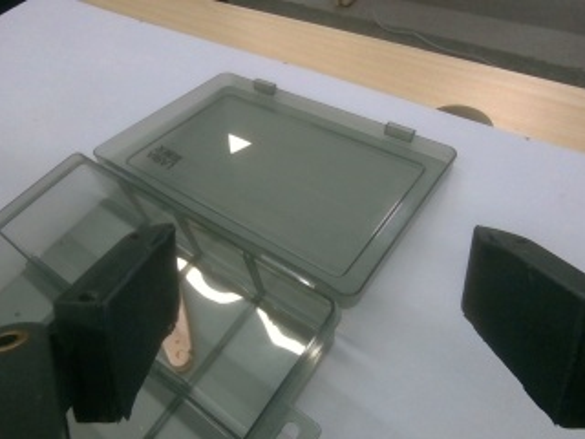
If you measured straight from the surface at (319,154) to the surface at (28,267) with a ruler, what would you get? Roughly is fine. Tell me briefly. -> About 0.21 m apart.
Can you tell how far the surface at (295,97) is from the camera? Roughly is fine. Tell me briefly. -> Maybe 0.32 m.
Estimate how far from the lens the surface at (379,359) is. Roughly is fine. Tell me briefly. -> Approximately 0.20 m.
Distance of the surface at (339,353) from the lens? Roughly is fine. Answer in a sentence. -> The depth is 0.20 m.
